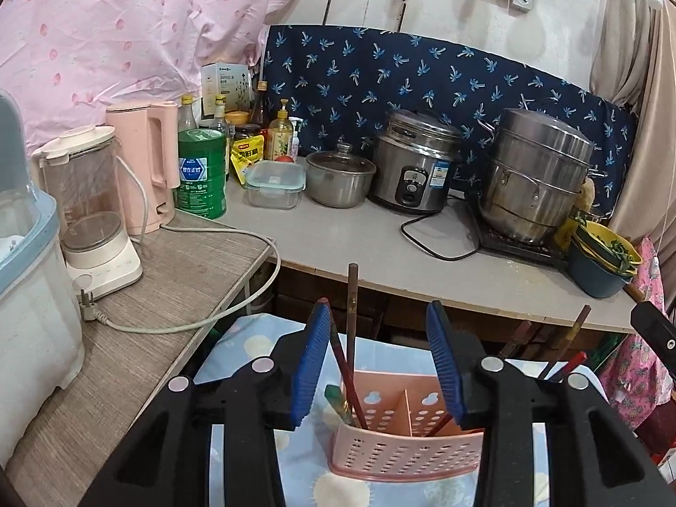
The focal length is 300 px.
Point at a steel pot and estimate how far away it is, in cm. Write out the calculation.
Position in the image: (340, 176)
Edge pixels: (306, 175), (373, 176)
Apparent size = sqrt((373 - 306)**2 + (176 - 175)**2) = 67 px
True size ~ 17.5 cm
Depth = focal length * true size / apparent size = 300 * 17.5 / 67 = 78.4 cm
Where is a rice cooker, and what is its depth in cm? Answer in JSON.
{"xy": [417, 154], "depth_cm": 73.2}
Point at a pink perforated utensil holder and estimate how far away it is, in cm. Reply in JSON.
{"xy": [393, 451], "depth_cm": 20.2}
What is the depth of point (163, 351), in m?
0.266
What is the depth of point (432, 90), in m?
0.897
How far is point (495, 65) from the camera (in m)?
0.821
